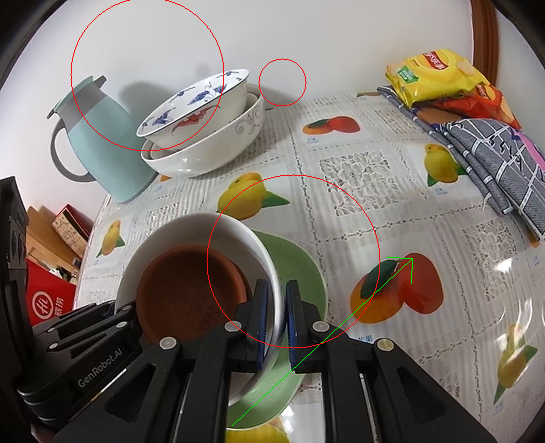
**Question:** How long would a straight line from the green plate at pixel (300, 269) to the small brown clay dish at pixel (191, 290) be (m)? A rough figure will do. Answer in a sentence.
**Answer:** The vector from the green plate at pixel (300, 269) to the small brown clay dish at pixel (191, 290) has a length of 0.08 meters.

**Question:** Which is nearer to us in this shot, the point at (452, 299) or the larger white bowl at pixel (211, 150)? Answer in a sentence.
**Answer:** The nearer to the camera, of the point at (452, 299) and the larger white bowl at pixel (211, 150), is the point at (452, 299).

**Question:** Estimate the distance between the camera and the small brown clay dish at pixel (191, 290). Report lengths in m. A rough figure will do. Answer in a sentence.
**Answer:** From the viewpoint of this photo, the small brown clay dish at pixel (191, 290) is 0.13 meters away.

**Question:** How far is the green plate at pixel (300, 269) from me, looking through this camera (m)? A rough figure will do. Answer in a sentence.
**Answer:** The range from the camera to the green plate at pixel (300, 269) is 0.14 meters.

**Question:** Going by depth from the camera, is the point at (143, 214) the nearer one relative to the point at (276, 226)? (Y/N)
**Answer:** N

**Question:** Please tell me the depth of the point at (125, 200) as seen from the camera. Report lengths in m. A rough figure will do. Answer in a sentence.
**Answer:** The point at (125, 200) appears at a camera distance of 0.31 meters.

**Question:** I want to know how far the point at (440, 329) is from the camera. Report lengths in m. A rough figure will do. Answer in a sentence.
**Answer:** The range from the camera to the point at (440, 329) is 0.11 meters.

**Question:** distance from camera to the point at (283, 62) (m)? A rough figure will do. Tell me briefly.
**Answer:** The scene depth at the point at (283, 62) is 0.28 meters.

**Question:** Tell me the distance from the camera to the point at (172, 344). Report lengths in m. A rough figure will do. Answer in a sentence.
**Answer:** The z-distance from the camera to the point at (172, 344) is 0.06 meters.

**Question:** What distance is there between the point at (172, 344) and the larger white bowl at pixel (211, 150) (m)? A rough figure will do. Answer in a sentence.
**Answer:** A straight line from the point at (172, 344) to the larger white bowl at pixel (211, 150) would be 0.20 meters long.

